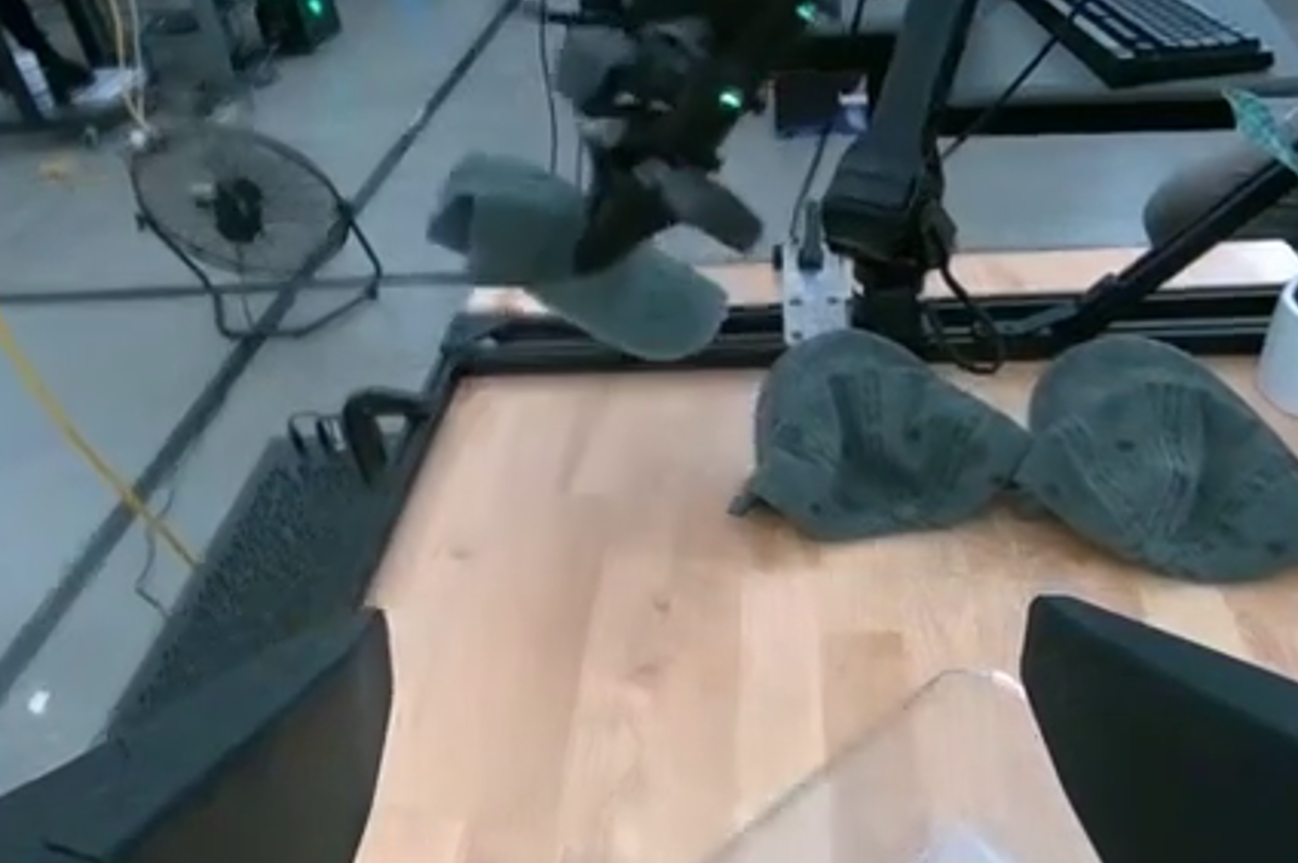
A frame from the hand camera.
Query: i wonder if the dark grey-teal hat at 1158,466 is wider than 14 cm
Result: yes
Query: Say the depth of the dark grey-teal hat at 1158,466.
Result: Around 612 mm.
